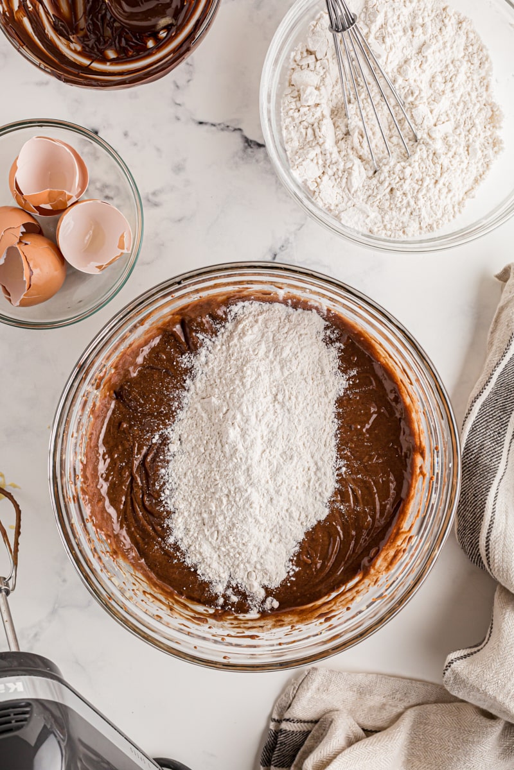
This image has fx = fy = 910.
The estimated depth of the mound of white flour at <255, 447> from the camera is 531 mm.
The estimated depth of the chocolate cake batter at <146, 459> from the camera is 552 mm.
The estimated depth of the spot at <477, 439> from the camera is 572 mm.
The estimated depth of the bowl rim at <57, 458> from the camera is 553 mm.
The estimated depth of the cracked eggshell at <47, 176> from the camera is 537 mm.
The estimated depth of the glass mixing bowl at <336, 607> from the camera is 568 mm.
